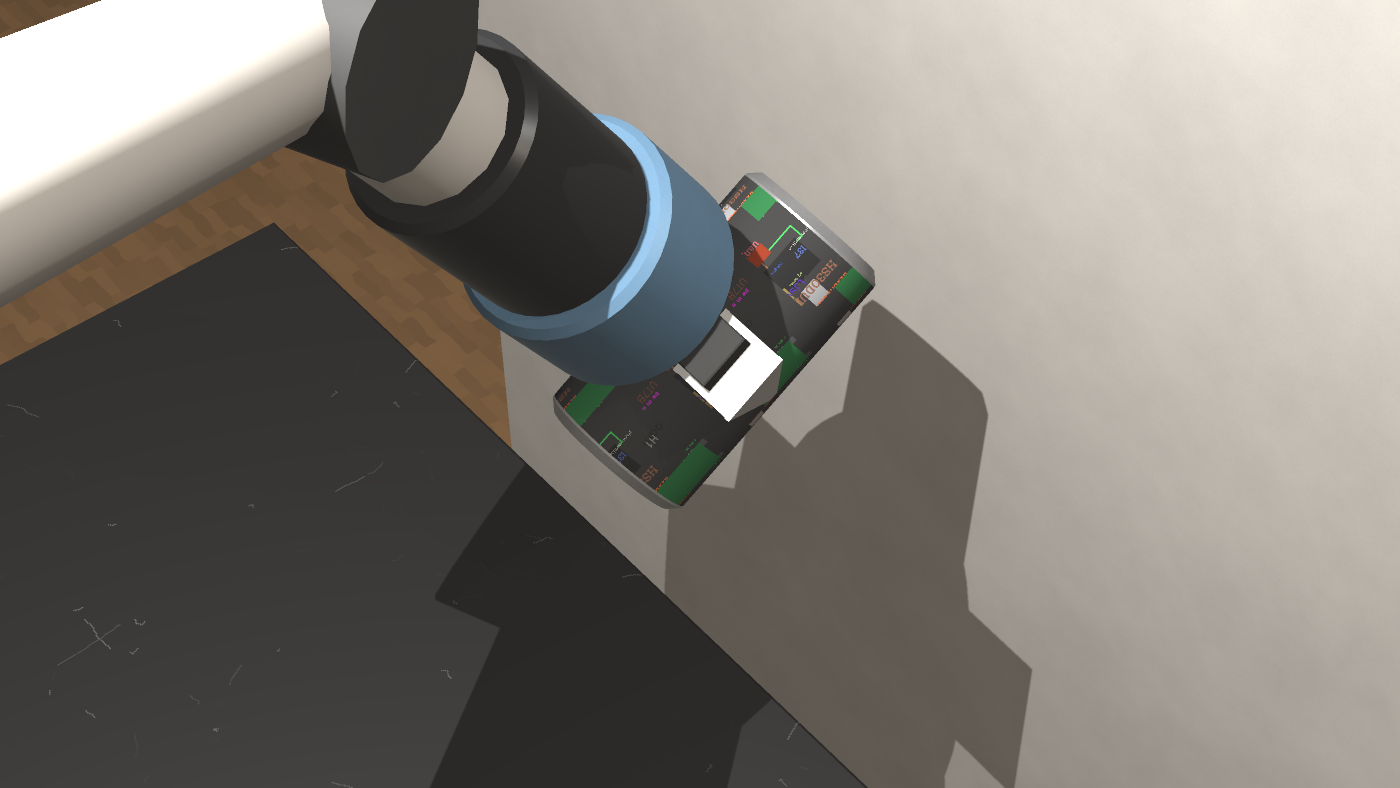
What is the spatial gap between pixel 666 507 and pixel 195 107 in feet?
1.202

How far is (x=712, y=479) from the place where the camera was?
1.231m

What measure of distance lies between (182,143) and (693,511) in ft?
2.539

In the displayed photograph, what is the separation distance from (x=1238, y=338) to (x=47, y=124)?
488 mm

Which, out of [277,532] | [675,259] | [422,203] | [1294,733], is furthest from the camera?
[277,532]

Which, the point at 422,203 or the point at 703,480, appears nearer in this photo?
the point at 422,203

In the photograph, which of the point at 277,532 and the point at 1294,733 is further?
the point at 277,532

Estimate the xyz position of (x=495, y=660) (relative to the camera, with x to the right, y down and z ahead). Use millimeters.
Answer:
(-89, 116, 971)

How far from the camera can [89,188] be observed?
0.480m

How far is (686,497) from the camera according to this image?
2.808 ft

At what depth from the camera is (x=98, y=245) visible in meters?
0.502

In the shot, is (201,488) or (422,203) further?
(201,488)

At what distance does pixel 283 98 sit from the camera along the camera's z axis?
56.3 cm

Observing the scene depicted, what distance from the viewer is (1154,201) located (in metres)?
0.821

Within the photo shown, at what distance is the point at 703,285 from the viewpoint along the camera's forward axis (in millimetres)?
765

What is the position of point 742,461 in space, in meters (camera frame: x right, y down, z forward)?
(0.023, 0.036, 1.191)

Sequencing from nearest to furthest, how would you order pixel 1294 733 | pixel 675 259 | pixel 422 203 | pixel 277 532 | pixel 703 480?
pixel 422 203, pixel 675 259, pixel 703 480, pixel 1294 733, pixel 277 532

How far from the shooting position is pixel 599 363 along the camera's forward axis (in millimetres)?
767

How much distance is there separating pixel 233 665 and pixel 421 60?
16.84 inches

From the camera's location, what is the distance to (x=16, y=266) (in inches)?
18.12

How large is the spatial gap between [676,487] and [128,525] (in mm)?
311

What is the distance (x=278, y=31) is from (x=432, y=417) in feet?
1.688

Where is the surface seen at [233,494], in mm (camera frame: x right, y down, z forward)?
(-217, 47, 1036)
